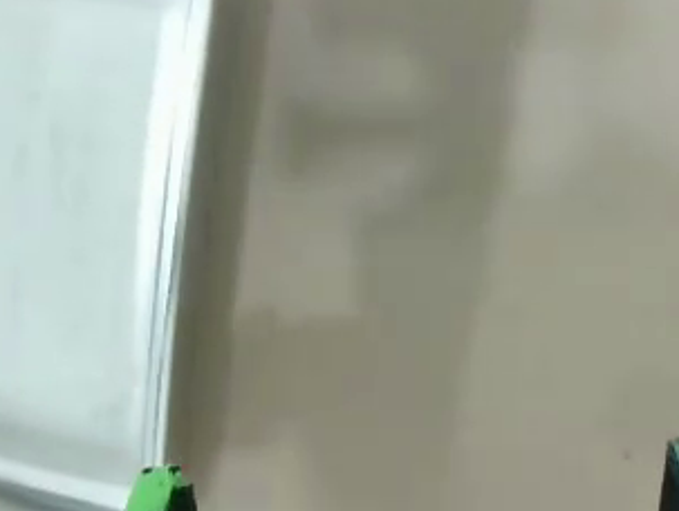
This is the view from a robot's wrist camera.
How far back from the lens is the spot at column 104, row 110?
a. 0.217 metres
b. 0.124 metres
a

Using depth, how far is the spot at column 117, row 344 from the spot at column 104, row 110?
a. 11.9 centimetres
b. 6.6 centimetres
b

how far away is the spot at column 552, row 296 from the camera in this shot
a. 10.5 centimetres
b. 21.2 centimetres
b

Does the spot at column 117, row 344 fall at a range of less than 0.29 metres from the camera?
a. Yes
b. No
a

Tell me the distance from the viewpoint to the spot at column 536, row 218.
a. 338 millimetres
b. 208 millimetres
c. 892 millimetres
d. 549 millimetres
b

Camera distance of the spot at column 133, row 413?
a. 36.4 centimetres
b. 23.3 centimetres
b

